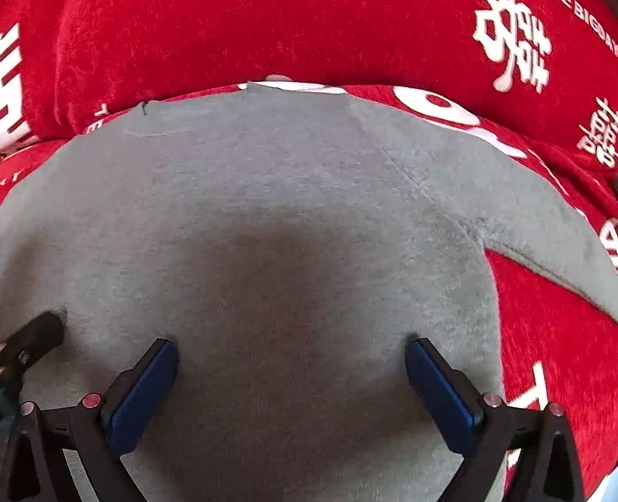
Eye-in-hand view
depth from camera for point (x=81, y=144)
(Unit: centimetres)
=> Looks like 20.9 cm.
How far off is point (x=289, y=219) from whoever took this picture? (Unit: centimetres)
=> Roughly 14.2 cm from the viewpoint.
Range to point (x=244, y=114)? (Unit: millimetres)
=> 217 mm from the camera.
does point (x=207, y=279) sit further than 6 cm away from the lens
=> Yes
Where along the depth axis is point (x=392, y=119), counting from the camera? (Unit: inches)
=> It's 8.4 in away.
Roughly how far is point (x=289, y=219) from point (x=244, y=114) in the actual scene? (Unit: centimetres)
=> About 13.7 cm.
